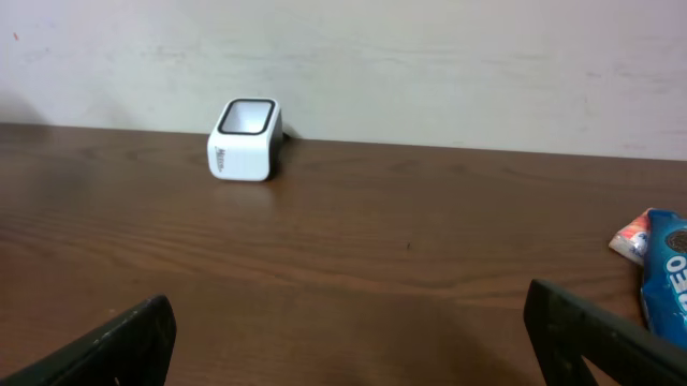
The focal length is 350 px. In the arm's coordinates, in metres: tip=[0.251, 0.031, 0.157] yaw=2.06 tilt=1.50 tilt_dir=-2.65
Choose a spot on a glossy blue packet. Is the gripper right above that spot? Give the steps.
Glossy blue packet: at (663, 288)
Where the gripper would land: below the picture
Offset right in the picture ≈ 0.270 m
Offset up in the picture ≈ 0.151 m
Picture right, in the arm's axes = (cos(yaw), sin(yaw)) = (cos(2.06), sin(2.06)) = (-0.470, 0.883)
Picture up, in the arm's axes = (-sin(yaw), cos(yaw)) = (-0.883, -0.470)
Move = offset right × picture right + offset up × picture up = 0.270 × (-0.470, 0.883) + 0.151 × (-0.883, -0.470) = (-0.260, 0.167) m
New position = tip + move = (0.251, 0.031) + (-0.260, 0.167) = (-0.009, 0.198) m
Distance to move = √((-0.260)² + 0.167²) = 0.309 m
Lined up (within 0.02 m)? 0.309 ≥ 0.02, so no
